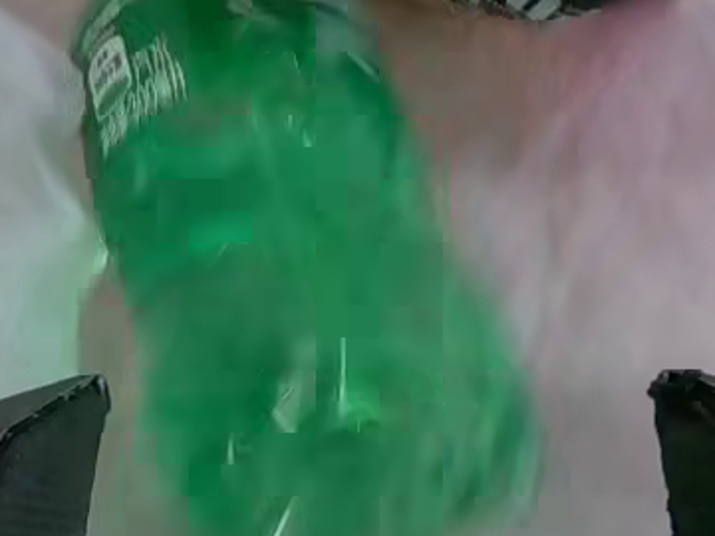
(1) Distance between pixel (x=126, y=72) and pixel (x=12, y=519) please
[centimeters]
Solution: 9.0 cm
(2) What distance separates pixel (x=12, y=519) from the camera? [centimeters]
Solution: 6.8 cm
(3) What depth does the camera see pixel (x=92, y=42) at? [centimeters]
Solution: 14.1 cm
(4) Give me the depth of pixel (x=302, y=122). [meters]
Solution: 0.129 m
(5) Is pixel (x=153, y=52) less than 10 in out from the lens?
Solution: yep
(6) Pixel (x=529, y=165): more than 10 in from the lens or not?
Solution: nope
